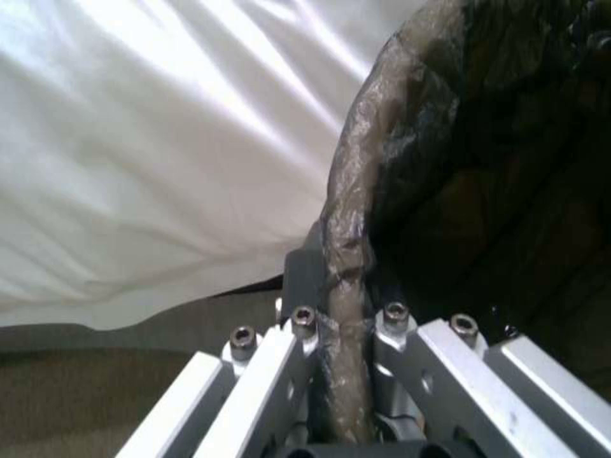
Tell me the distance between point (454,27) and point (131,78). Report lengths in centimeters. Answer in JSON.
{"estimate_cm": 18.6}
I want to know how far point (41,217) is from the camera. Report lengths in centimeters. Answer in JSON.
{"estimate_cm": 23.7}
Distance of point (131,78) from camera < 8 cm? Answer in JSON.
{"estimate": false}
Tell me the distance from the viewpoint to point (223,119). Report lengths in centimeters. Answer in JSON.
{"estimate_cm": 21.3}
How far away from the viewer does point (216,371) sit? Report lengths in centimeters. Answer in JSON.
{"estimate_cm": 8.4}
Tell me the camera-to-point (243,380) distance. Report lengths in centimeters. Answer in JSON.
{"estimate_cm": 7.9}
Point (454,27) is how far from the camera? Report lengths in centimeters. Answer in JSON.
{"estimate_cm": 11.7}
